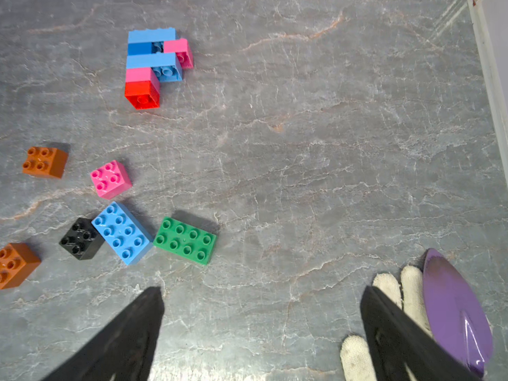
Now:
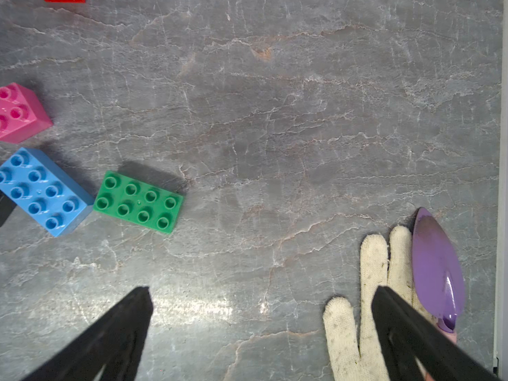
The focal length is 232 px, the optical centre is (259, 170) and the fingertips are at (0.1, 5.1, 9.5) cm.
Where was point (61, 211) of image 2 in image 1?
[132, 245]
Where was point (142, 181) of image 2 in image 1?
[187, 224]
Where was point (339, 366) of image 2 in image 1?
out of view
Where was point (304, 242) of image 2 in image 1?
[317, 279]
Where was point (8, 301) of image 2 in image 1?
[88, 317]
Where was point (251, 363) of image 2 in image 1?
out of view
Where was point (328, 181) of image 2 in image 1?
[335, 224]
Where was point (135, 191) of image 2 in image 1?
[182, 231]
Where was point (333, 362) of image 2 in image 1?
out of view
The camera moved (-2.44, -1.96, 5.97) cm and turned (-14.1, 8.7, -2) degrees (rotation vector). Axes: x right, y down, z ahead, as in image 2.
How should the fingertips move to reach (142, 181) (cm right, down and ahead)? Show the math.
In image 1: (187, 224)
Lens distortion: small, but non-square pixels can throw off triangulation
Depth by eye: about 21.1 cm
Right of the camera = (x - centre x) * depth / focal length = (142 - 259) * 21.1 / 232 = -10.6 cm
Down from the camera = (y - centre y) * depth / focal length = (181 - 170) * 21.1 / 232 = 1.0 cm
Offset = (right, down, depth) - fingertips = (-10.6, 1.0, 21.1) - (0.1, 5.1, 9.5) = (-10.7, -4.1, 11.6) cm
Between the fingers? no
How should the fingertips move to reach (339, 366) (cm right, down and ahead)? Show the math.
In image 1: out of view, so can't triangulate
Depth by eye: about 22.7 cm
Right of the camera: about 7.8 cm
Down from the camera: about 18.0 cm
Offset = (right, down, depth) - fingertips = (7.8, 18.0, 22.7) - (0.1, 5.1, 9.5) = (7.7, 12.9, 13.2) cm
Between the fingers? no
